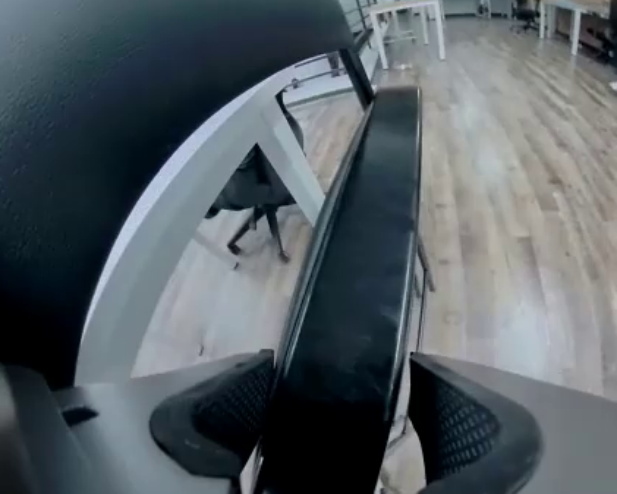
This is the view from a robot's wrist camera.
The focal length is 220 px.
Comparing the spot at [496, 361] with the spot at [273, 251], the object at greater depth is the spot at [273, 251].
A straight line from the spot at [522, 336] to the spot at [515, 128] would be 51.7 inches long.
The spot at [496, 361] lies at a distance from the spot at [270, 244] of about 45.8 inches.
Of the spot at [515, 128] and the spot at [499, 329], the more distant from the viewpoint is the spot at [515, 128].
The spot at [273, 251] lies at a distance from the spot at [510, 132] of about 64.6 inches.
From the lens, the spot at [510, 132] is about 37.2 inches away.
